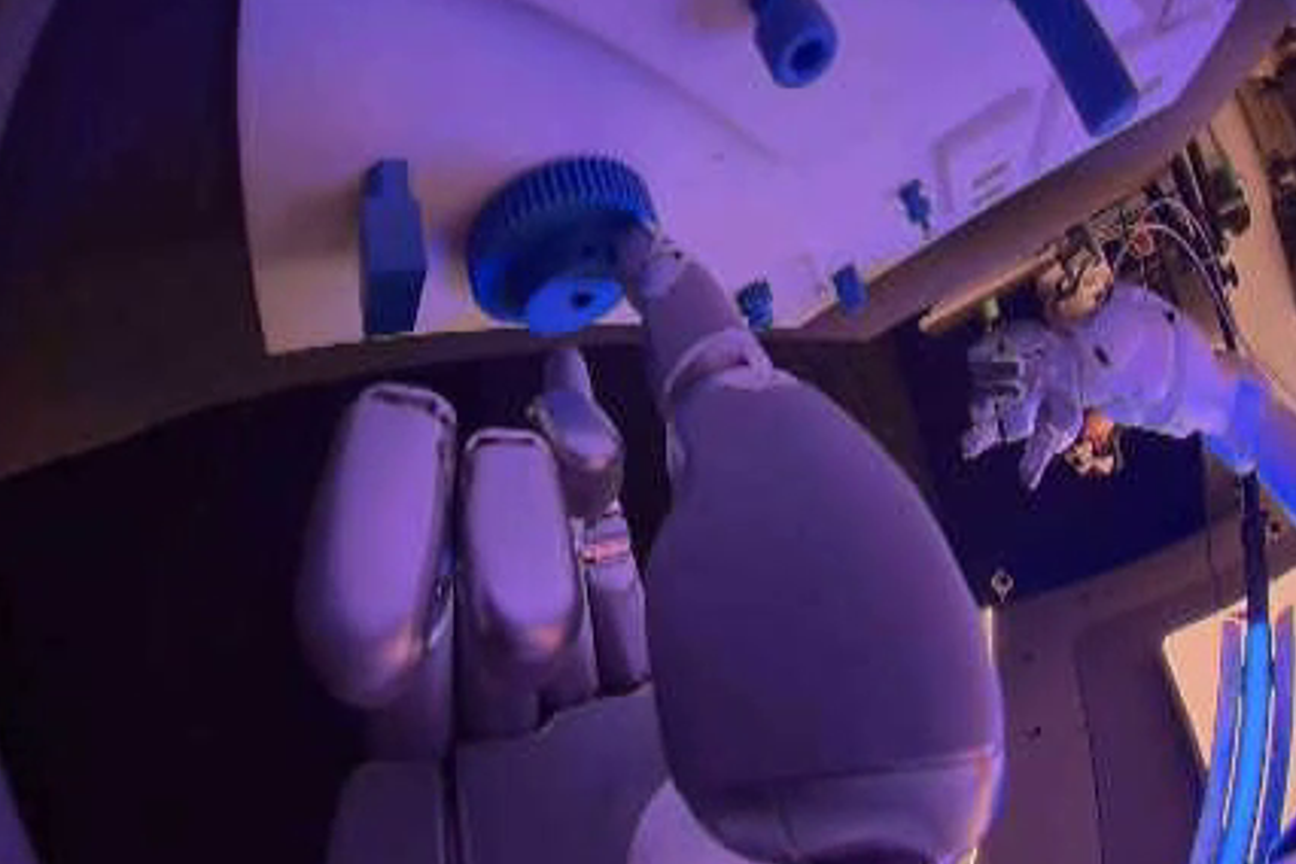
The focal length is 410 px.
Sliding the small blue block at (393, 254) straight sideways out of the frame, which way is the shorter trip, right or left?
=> Left
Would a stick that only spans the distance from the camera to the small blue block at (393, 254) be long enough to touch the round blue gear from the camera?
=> No
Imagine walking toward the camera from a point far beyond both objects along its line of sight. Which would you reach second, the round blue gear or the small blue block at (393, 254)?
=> The small blue block
